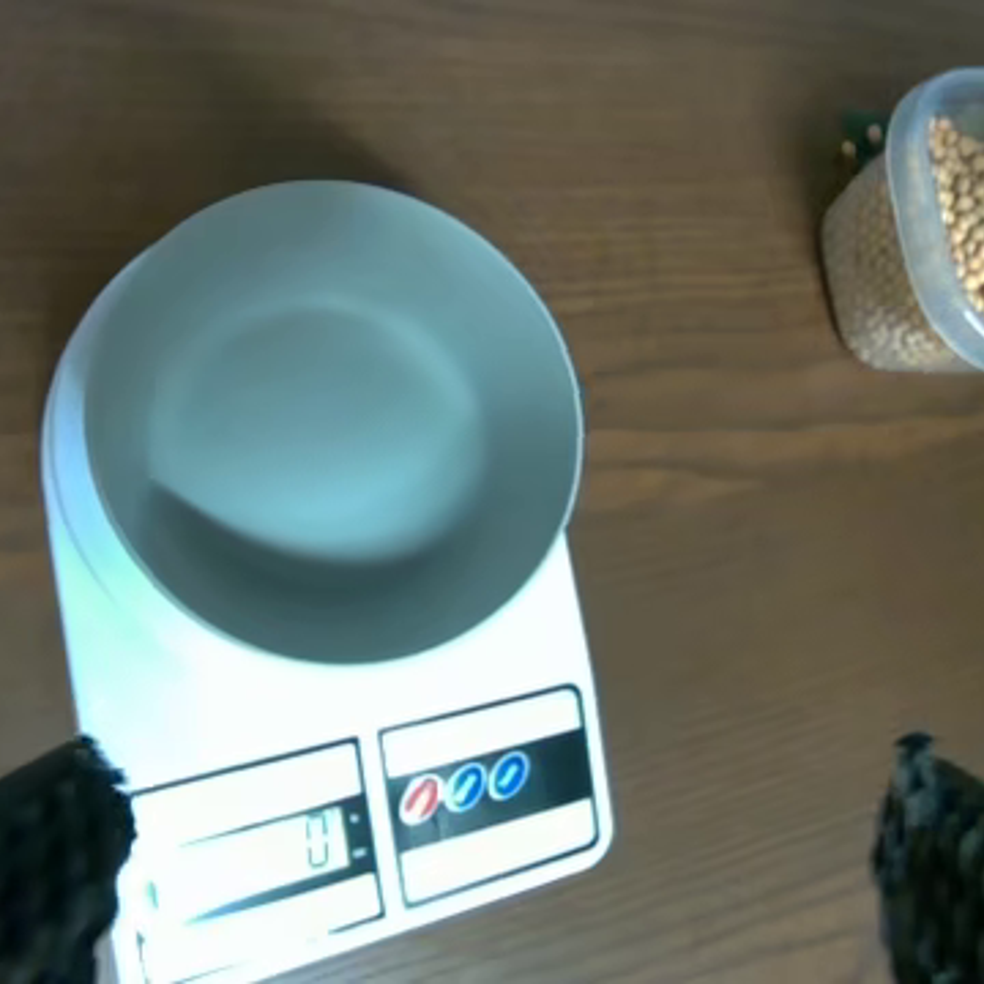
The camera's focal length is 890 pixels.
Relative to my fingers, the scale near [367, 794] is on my left.
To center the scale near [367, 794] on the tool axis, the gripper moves 42 mm to the left and 124 mm down.
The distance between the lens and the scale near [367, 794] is 264 mm.
